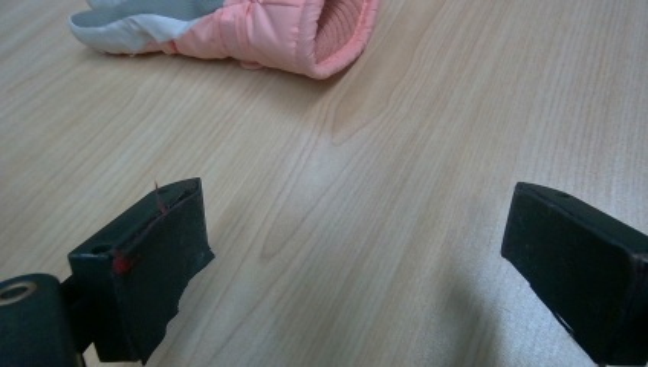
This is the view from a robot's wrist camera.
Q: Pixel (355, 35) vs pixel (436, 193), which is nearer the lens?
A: pixel (436, 193)
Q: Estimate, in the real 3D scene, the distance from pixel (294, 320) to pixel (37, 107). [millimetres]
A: 213 millimetres
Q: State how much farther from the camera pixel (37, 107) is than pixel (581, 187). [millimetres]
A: 80 millimetres
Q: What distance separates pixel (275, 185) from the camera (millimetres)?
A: 147 millimetres
